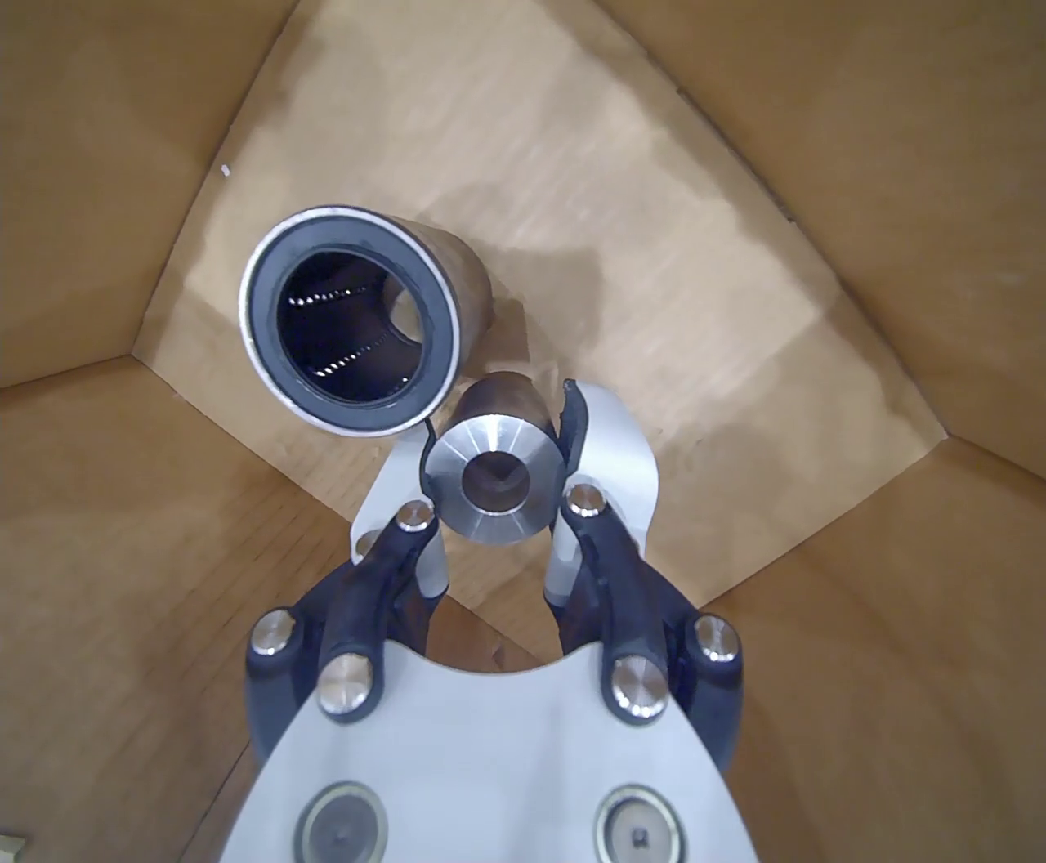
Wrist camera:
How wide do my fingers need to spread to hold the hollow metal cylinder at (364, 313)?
That'd be about 4.8 centimetres.

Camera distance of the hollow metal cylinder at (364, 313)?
Close to 13.0 centimetres.

